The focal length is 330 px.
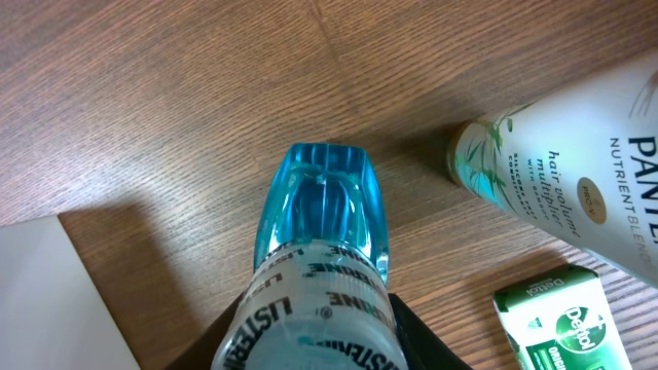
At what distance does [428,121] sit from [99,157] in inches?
9.04

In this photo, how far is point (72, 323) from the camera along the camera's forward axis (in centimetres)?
22.4

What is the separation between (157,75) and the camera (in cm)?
22.6

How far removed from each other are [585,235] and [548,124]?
0.110ft

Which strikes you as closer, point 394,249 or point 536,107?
point 536,107

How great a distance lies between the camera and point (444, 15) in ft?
0.660

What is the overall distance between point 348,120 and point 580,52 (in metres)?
0.143

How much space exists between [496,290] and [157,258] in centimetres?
23.6

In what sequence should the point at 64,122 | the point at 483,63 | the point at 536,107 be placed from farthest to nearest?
the point at 64,122
the point at 483,63
the point at 536,107

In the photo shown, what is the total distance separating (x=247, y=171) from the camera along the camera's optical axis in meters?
0.226

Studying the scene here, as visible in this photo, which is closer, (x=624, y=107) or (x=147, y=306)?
(x=624, y=107)

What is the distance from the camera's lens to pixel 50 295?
21.8 centimetres

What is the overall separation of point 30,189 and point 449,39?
1.029 ft

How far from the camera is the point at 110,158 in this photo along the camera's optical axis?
9.31 inches

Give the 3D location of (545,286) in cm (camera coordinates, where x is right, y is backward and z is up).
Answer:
(13.1, -19.7, -6.1)

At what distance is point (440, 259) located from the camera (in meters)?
0.219

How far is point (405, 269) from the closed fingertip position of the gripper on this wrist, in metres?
0.140

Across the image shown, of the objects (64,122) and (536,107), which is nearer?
(536,107)

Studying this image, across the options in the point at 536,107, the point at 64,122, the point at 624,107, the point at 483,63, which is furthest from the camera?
the point at 64,122

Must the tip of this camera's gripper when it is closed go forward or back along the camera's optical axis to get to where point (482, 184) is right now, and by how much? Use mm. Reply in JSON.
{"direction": "forward", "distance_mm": 57}

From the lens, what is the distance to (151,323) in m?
0.249

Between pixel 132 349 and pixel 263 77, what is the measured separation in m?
0.227

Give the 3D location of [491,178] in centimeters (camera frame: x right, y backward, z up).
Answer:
(6.9, -13.8, 0.2)

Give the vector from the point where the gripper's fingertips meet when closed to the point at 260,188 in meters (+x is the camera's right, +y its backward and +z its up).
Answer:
(-0.044, -0.132, 0.032)

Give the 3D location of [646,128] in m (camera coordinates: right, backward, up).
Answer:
(0.065, -0.067, 0.011)

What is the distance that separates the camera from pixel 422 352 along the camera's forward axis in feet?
0.199

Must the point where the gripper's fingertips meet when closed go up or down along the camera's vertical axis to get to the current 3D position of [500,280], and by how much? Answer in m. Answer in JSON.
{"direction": "down", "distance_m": 0.028}
